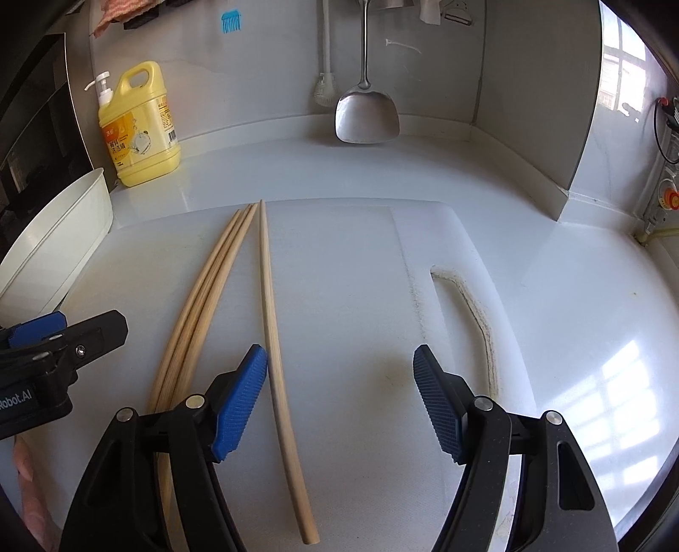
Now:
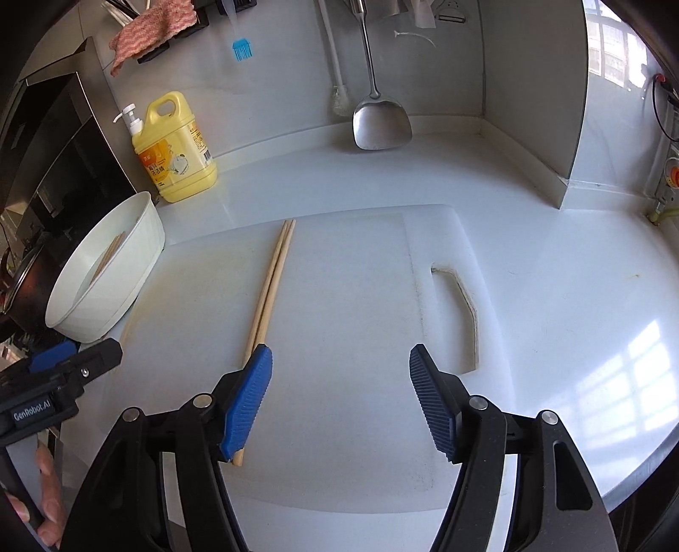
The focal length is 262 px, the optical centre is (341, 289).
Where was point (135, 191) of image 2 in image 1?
[92, 168]
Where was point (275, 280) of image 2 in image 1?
[225, 275]
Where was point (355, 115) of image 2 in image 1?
[340, 104]
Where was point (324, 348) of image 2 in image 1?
[288, 374]
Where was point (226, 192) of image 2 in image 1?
[186, 177]
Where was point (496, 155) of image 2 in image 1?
[486, 162]
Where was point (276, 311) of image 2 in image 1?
[223, 316]
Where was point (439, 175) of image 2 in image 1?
[428, 174]
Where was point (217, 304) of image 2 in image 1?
[151, 302]
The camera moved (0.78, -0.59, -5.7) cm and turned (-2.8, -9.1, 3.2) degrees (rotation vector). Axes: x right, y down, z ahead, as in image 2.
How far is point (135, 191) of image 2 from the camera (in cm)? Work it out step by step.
In image 1: (92, 168)
Lens distortion: too large to triangulate
Depth by eye: about 41.1 cm
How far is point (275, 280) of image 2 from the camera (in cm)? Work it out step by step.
In image 1: (225, 275)
Lens distortion: too large to triangulate
Depth by eye: about 22.7 cm
